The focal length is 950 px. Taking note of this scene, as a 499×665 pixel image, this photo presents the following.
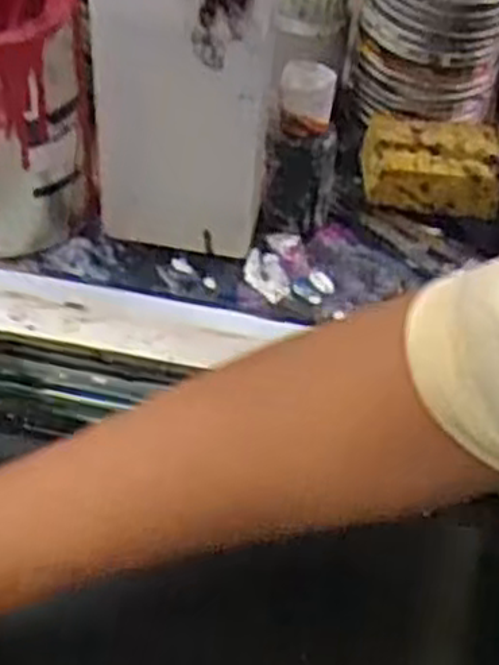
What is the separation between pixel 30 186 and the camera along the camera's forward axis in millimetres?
589

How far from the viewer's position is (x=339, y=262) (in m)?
0.63

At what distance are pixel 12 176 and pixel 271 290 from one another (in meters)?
0.17

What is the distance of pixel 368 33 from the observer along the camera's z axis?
2.265 feet

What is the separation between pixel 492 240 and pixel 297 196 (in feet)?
0.46

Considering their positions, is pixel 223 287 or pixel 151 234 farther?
pixel 151 234

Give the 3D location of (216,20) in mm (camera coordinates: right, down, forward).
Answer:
(-16, -161, 515)

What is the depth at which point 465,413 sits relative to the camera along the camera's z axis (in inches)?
14.09

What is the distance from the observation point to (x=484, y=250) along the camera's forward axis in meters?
0.65

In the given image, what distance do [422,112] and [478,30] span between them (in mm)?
67

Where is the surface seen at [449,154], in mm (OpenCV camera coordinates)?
(140, -123, 667)

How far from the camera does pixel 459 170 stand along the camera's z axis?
655 millimetres

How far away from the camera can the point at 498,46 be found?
2.215 ft

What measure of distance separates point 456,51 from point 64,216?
0.956ft

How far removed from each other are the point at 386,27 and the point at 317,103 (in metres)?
0.12

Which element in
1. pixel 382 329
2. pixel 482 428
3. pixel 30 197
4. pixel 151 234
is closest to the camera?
pixel 482 428

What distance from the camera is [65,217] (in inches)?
24.13

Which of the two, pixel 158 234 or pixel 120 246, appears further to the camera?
pixel 158 234

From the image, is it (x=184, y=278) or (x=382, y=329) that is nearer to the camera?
(x=382, y=329)

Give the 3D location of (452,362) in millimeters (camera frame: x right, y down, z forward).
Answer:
(77, 11, 355)

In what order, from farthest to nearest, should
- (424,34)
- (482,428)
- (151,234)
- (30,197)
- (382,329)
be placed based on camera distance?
1. (151,234)
2. (424,34)
3. (30,197)
4. (382,329)
5. (482,428)

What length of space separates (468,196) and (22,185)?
294 millimetres

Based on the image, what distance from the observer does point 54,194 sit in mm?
599
